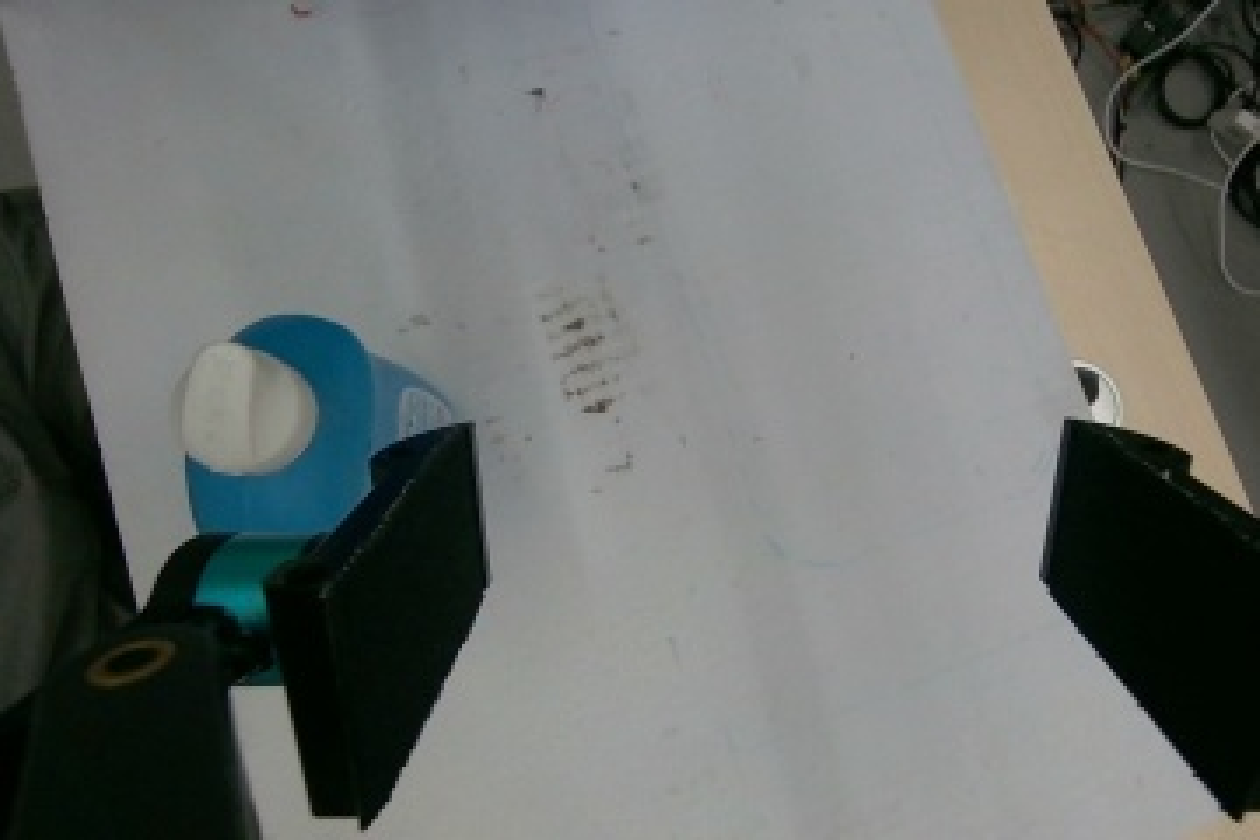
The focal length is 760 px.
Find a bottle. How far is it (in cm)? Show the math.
Pixel: (292, 404)
Edges: (193, 506), (364, 351)
Size in the image = √((364 − 193)² + (506 − 351)²) = 231 px
Real size ≈ 6.6 cm
Distance = focal length × real size / size in the image = 760 × 6.6 / 231 = 21.7 cm
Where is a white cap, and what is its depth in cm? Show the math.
Pixel: (246, 400)
Edges: (248, 348), (248, 474)
Size in the image = 474 − 348 = 126 px
Real size ≈ 3.3 cm
Distance = focal length × real size / size in the image = 760 × 3.3 / 126 = 19.9 cm
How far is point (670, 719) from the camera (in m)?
0.384
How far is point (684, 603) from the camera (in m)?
0.393
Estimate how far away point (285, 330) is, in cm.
23.7
